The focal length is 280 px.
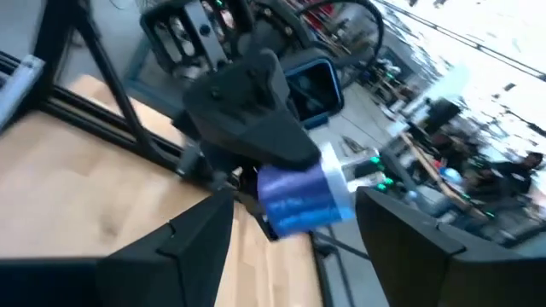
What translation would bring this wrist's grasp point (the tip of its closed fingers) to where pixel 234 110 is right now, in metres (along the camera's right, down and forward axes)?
(-0.031, -0.041, 0.042)

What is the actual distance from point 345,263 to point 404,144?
2.334 m

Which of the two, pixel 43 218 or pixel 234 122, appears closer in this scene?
pixel 234 122

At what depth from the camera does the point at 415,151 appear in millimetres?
3654

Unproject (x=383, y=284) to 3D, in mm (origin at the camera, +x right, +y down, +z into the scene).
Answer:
(35, 42, 86)

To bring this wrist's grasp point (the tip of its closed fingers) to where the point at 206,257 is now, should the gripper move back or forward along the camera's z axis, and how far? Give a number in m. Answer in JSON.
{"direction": "back", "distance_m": 0.035}

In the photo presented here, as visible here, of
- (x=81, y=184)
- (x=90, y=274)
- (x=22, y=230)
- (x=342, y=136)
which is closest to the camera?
(x=90, y=274)

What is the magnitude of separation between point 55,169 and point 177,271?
21.89 inches

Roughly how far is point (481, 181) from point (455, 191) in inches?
20.48

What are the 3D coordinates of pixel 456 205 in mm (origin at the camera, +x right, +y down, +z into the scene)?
(2108, 615, 3130)

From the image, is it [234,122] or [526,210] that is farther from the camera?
[526,210]

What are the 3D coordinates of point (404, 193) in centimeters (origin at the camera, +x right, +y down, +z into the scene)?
(170.6, 52.8, 353.7)

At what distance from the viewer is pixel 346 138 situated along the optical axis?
4707 mm

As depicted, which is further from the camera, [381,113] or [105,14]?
[381,113]

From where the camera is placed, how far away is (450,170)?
3.162 meters

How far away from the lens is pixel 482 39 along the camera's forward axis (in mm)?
4311

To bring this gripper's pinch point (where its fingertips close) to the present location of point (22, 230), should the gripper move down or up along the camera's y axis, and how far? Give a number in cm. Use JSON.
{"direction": "down", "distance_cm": 9.4}

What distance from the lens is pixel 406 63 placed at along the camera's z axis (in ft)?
16.849

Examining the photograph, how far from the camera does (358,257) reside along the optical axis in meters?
2.552

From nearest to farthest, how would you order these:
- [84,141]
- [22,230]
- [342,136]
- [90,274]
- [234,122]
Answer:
[90,274], [234,122], [22,230], [84,141], [342,136]

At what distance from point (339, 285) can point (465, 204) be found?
1942 millimetres

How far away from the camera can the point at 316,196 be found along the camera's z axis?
110 mm

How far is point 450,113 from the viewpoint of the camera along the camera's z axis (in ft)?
13.391

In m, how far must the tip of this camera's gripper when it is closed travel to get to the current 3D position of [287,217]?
0.011

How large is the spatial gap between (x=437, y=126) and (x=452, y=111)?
31.0 cm

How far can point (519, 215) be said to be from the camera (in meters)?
3.282

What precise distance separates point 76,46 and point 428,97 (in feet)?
16.853
